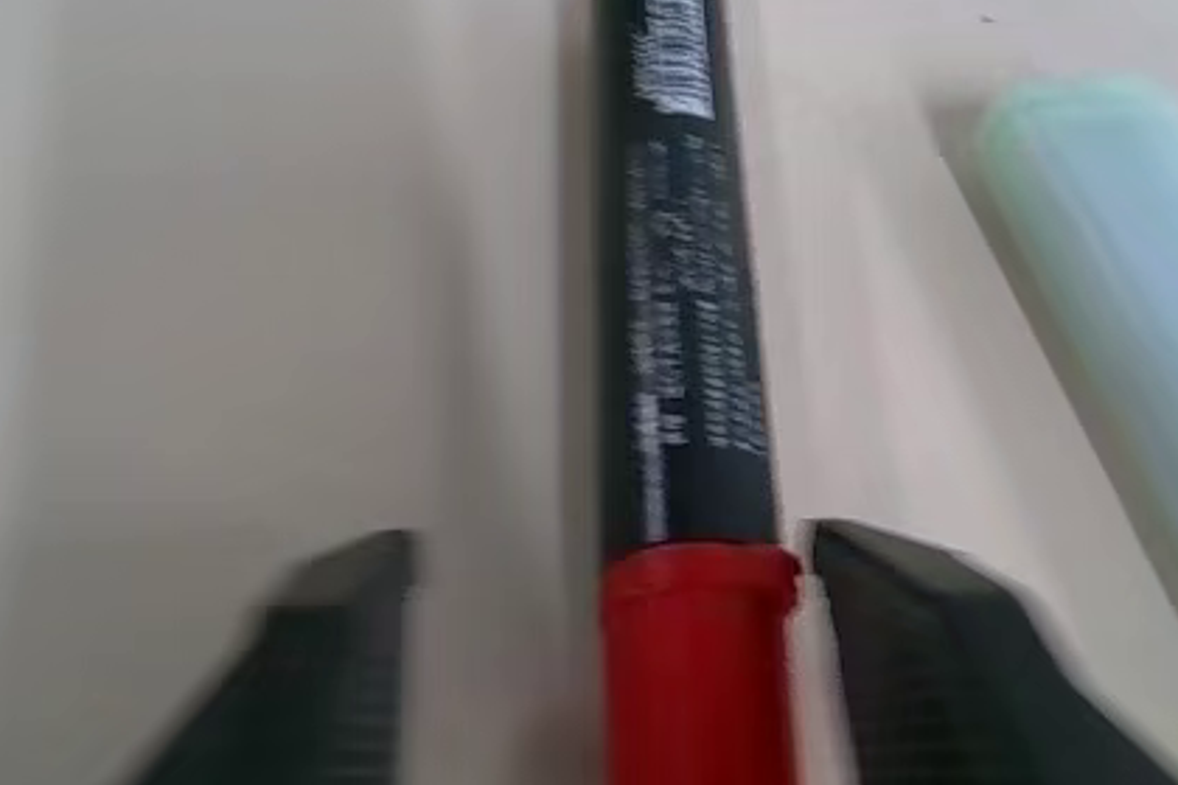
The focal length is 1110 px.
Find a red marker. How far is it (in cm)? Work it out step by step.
Position in the image: (696, 590)
Endpoints: (601, 444), (766, 441)
Apparent span = sqrt((766 - 601)^2 + (444 - 441)^2) = 165 px
Physical span: about 1.6 cm
Depth = focal length * physical span / apparent span = 1110 * 1.6 / 165 = 10.8 cm
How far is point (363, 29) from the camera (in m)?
0.149
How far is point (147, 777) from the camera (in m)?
0.070
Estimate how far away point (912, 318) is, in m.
0.134
